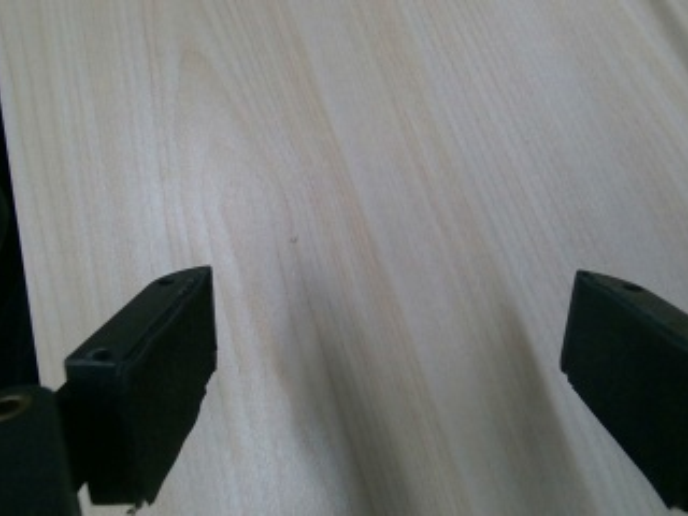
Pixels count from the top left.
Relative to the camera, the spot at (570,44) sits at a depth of 14 cm.
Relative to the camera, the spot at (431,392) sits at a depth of 12 cm.
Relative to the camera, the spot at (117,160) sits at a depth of 15 cm.
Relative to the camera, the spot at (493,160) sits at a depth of 13 cm.
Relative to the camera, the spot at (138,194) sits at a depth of 15 cm.
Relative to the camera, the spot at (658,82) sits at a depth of 13 cm.
